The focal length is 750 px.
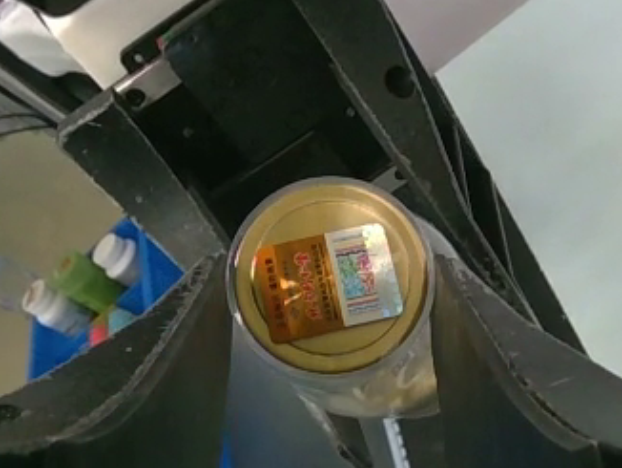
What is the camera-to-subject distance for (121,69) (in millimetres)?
223

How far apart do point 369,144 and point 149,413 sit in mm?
164

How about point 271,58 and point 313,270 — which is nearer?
point 313,270

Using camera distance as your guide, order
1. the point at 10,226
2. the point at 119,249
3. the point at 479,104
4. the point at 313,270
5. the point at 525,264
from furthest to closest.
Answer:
the point at 10,226 > the point at 119,249 > the point at 479,104 > the point at 525,264 > the point at 313,270

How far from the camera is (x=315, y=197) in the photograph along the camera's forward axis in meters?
0.14

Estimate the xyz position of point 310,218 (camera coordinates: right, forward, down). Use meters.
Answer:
(0.000, 0.144, -0.003)

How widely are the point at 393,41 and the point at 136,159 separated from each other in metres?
0.08

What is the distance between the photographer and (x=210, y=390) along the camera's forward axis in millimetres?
121

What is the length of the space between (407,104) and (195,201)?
67 mm

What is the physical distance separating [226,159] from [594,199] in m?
0.43

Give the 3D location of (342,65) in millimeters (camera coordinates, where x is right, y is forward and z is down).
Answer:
(9, 203, -46)

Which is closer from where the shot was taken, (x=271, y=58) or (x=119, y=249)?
(x=271, y=58)

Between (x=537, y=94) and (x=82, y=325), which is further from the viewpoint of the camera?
(x=82, y=325)

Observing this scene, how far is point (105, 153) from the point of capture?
20.8 cm

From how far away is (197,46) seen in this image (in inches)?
8.28

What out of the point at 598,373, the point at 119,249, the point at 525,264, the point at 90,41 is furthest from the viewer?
the point at 119,249

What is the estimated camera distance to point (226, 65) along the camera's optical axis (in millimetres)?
215

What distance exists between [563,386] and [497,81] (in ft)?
2.27

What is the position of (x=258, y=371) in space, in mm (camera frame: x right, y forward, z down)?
(-52, 756, 136)

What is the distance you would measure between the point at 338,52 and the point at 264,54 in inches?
1.00

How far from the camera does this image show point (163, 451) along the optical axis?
0.09m

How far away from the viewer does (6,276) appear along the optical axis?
0.95m

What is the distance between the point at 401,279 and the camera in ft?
0.46
